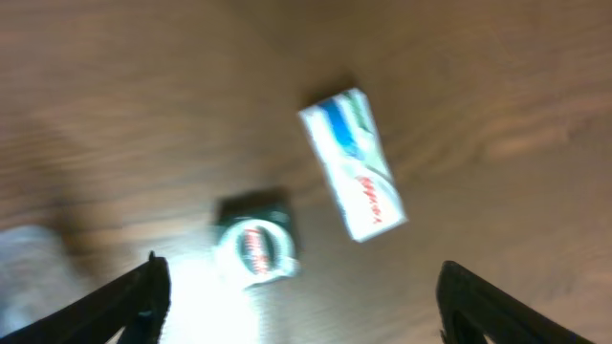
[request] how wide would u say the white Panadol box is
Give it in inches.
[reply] about 1.9 inches
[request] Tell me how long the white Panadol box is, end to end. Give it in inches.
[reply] about 4.7 inches
